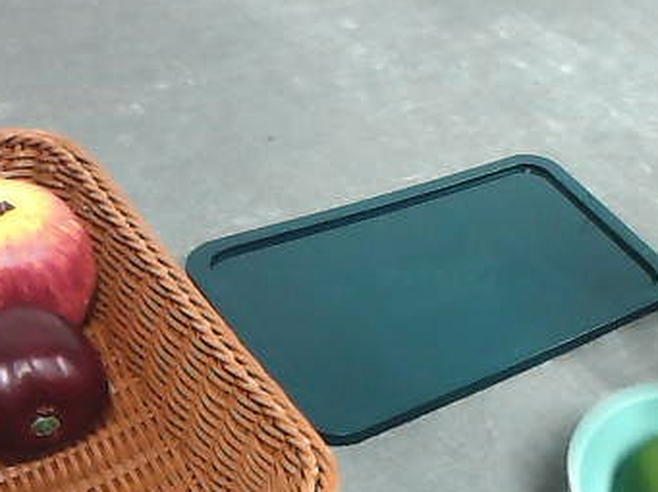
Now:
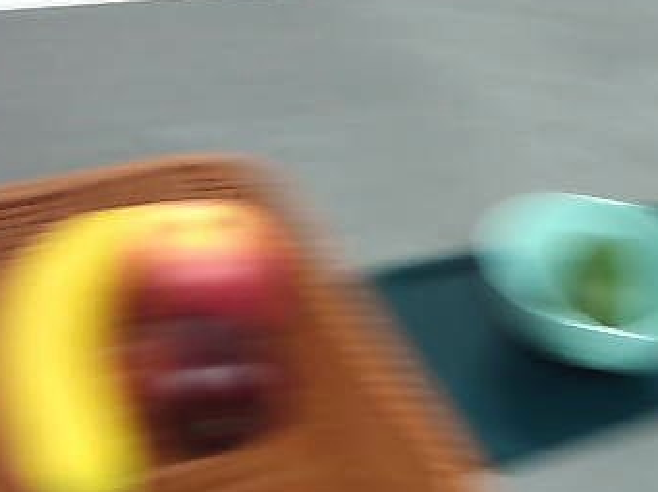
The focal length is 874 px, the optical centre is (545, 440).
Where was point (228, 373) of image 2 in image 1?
[47, 365]
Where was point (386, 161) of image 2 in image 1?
[214, 127]
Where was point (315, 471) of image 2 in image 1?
[162, 462]
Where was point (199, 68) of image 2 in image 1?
out of view
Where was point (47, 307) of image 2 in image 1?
out of view
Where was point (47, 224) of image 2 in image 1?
out of view
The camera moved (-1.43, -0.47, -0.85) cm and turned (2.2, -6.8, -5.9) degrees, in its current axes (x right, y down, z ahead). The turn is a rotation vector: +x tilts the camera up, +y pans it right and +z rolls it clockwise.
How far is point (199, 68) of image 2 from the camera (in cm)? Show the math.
Same point in image 1: out of view, so can't triangulate
Depth by eye ≈ 65.1 cm
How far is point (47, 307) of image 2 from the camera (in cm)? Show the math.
Same point in image 1: out of view, so can't triangulate
Depth by eye ≈ 40.7 cm
